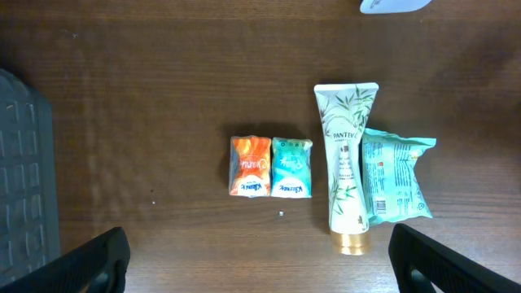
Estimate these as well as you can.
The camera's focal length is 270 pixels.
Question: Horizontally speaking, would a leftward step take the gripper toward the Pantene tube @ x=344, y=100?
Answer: No.

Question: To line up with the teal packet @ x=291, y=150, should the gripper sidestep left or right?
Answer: right

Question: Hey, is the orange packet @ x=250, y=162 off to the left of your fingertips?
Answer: Yes.

